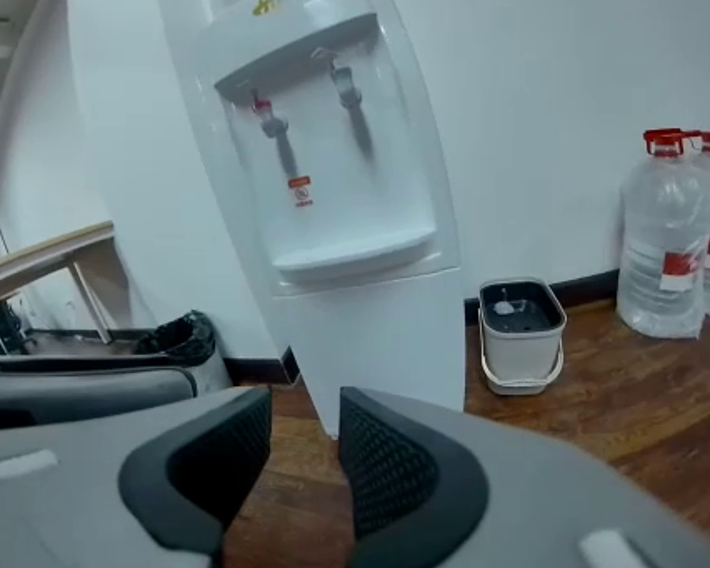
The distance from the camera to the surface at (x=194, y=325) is 62.2 cm.
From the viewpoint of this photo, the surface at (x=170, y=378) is 7.5 cm away.
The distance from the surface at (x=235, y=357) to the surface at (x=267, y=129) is 69.3 cm.
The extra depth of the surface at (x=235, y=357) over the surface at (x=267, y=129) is 46.1 cm.
